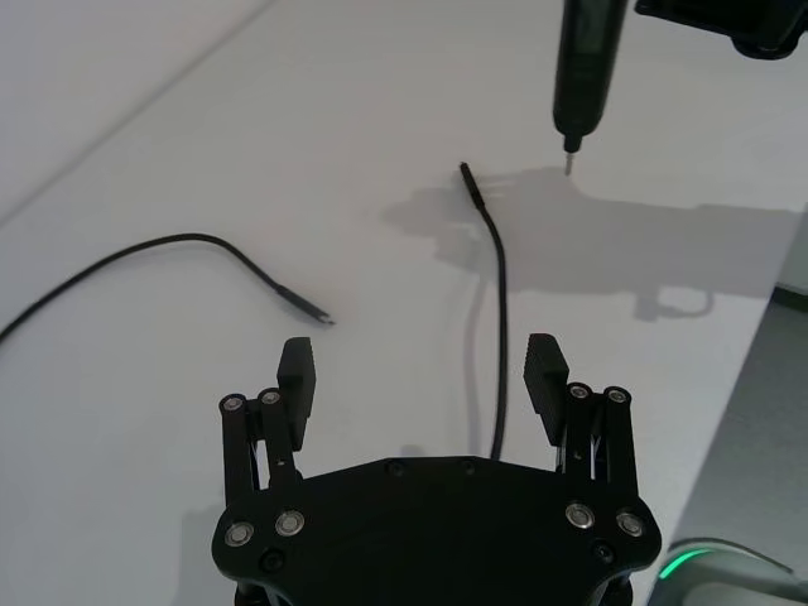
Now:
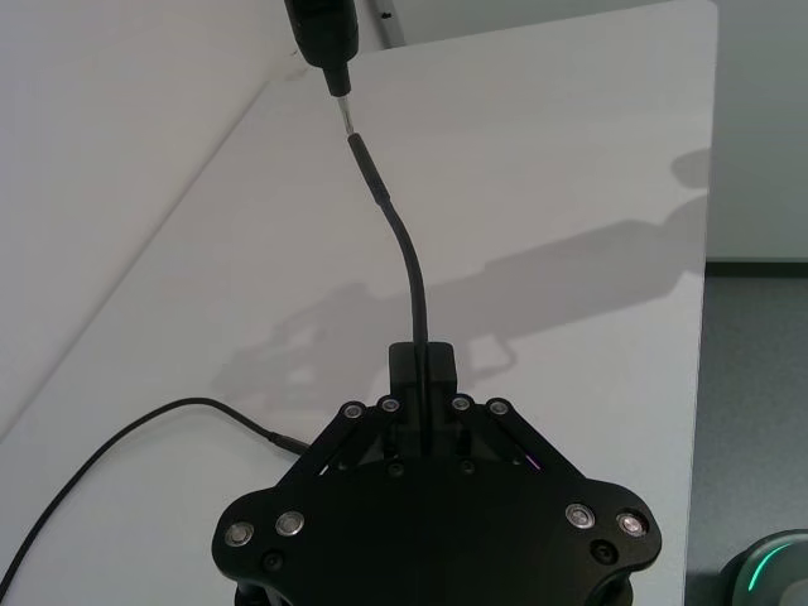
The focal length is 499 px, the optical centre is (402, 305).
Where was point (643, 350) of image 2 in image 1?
[702, 330]
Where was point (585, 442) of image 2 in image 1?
hidden
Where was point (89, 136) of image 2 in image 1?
out of view
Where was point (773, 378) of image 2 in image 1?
[768, 406]
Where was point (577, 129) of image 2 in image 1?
[697, 83]
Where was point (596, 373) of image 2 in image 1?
[646, 338]
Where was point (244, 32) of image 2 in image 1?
out of view
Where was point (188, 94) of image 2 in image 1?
out of view
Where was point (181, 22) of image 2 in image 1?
out of view
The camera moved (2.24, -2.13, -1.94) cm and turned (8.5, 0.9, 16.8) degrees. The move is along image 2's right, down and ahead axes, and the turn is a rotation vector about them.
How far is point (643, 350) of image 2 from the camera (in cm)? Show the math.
Same point in image 1: (702, 330)
Lens distortion: small
With the camera's turn undone = (702, 330) rotated by (-8.5, -0.9, -16.8) degrees = (698, 316)
Disparity in x = 698 - 643 = 55 px
Pixels from centre = 698 - 402 = 296 px
Depth = (focal length * move right - pixels from centre * move ahead) / disparity = (499 * 2.24 - 296 * (-1.94)) / 55 = (1117.76 - (-574.24)) / 55 = 1692 / 55 = 30.8 cm
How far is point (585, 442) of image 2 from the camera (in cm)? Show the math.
Same point in image 1: hidden, so can't triangulate
Estimated depth ≈ 26.8 cm
